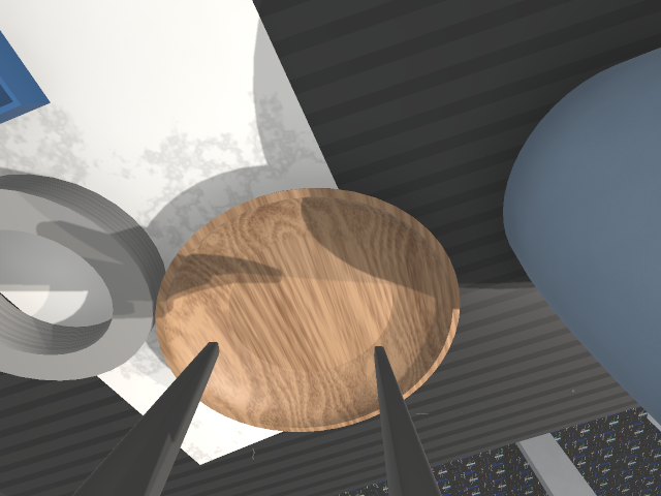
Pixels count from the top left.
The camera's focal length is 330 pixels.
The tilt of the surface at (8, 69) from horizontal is 90°.
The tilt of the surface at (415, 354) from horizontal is 37°.
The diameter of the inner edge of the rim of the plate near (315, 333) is 17.0cm.
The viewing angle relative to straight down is 27°.
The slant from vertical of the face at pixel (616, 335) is 3°.
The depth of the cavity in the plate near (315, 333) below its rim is 2.2cm.
